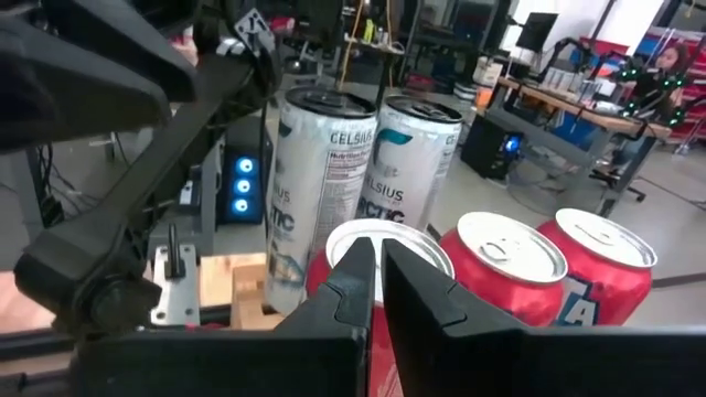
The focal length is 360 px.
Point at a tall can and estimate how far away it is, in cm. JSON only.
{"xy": [327, 117], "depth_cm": 18.8}
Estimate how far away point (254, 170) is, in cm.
180.1
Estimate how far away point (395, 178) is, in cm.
23.9
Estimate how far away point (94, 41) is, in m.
0.119
